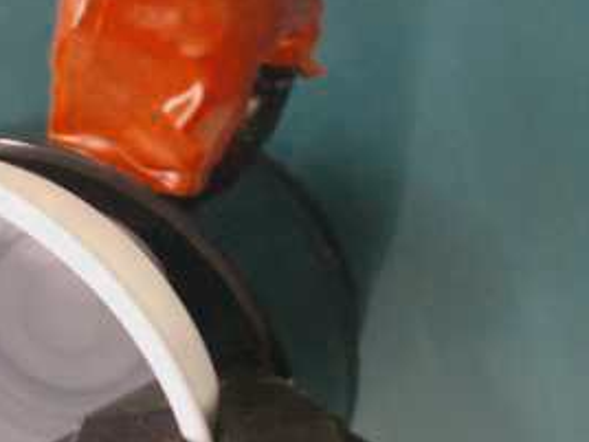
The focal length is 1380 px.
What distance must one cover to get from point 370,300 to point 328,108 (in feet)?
0.103

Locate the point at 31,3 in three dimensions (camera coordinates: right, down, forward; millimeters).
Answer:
(-40, -33, 215)

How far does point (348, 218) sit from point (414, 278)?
14 millimetres

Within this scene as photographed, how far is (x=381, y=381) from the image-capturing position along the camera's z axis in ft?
0.741

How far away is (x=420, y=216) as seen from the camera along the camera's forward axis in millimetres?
219

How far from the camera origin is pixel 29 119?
218 mm

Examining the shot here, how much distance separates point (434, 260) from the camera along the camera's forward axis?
221 mm

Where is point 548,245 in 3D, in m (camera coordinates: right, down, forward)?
(0.040, 0.004, 0.219)

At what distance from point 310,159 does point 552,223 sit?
0.039 m

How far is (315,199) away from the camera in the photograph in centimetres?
21.9

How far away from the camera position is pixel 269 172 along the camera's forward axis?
8.36 inches

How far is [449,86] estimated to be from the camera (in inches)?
8.44

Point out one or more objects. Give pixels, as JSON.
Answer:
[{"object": "black red handle cup holder", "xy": [299, 264]}]

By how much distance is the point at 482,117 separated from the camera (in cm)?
21.5
